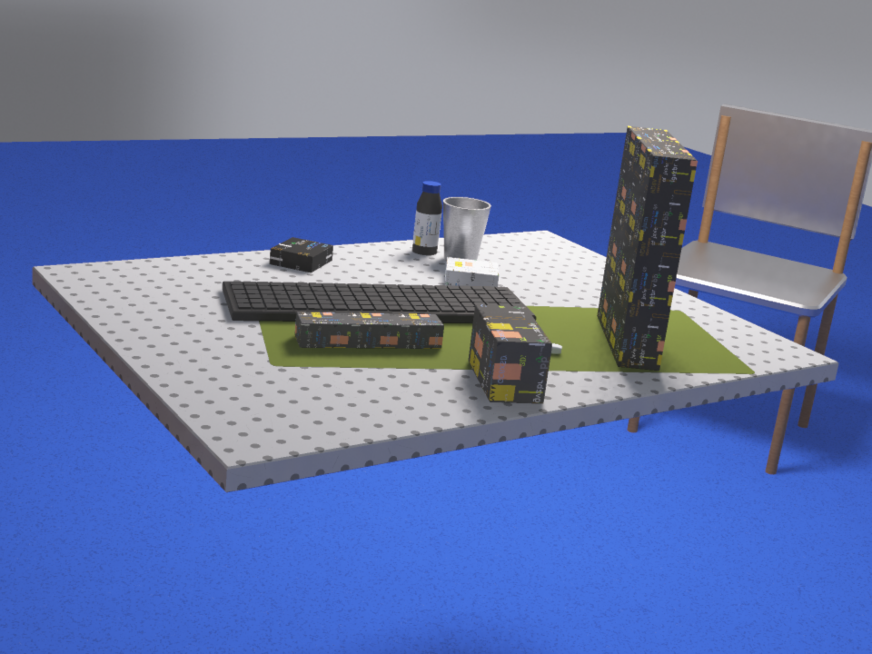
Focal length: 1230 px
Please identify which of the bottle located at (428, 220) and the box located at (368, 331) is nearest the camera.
the box
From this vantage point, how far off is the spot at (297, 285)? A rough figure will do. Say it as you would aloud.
one hundred seventy-six centimetres
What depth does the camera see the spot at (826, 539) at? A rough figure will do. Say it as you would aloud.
two hundred eighty-six centimetres
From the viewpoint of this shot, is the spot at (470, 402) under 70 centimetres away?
no
